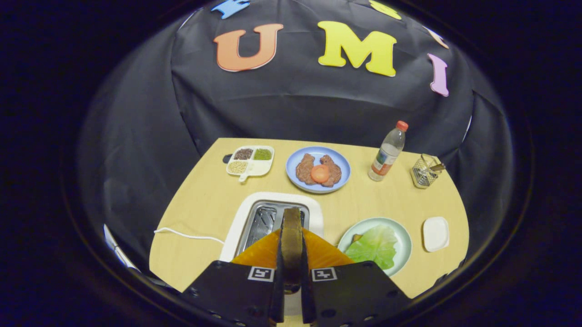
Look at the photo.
how about the leafy greens seen at (375,246), is it farther than 10 centimetres from the camera
Return a boolean. True
What is the direct line distance between point (378,79) and the white toaster seen at (243,222)? Roughly is fine. Say it as you would aloud. Seventy-four centimetres.
Is the distance from the camera to the pale green plate seen at (405,240) smaller than the distance from the camera to the white toaster seen at (243,222)? Return a boolean. False
How far is the blue plate seen at (293,160) located from the pale green plate seen at (405,240)? Roughly is fine. Say it as you would aloud. Forty-five centimetres.
Please determine how far apart the leafy greens seen at (375,246) and point (256,93) are. Roughly is fine. Say it as you would aloud. Seventy-five centimetres.
How far is point (247,128) to point (178,162)? Roughly is fine. Say it as you would aloud. Forty-eight centimetres.
